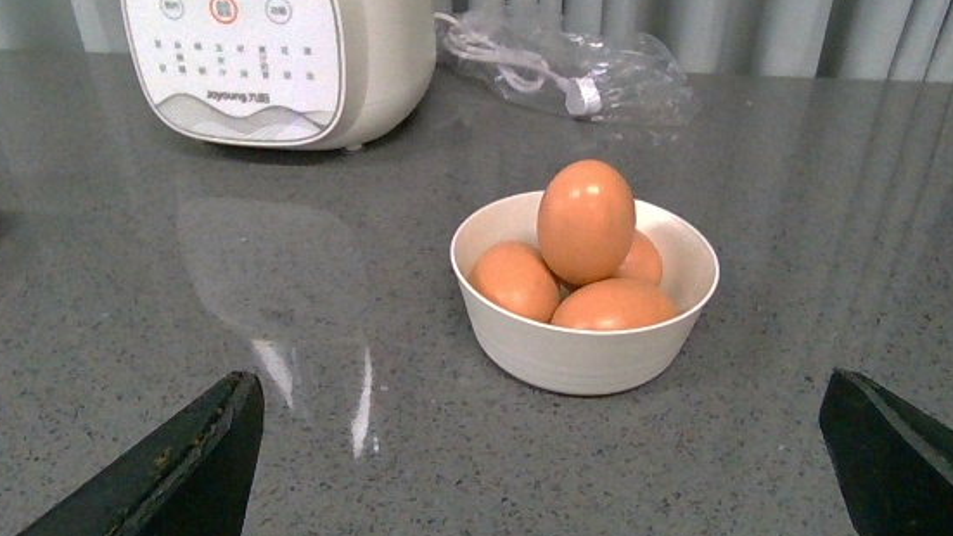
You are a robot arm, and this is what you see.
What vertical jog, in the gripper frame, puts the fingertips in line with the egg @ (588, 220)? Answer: Down: 6.8 centimetres
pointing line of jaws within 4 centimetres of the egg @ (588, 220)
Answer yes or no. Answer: No
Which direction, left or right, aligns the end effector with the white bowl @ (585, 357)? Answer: Right
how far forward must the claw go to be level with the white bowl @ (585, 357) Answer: Roughly 13.8 centimetres
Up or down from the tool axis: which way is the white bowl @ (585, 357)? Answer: Down
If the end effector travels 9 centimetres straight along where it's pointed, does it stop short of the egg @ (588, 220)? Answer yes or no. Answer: Yes
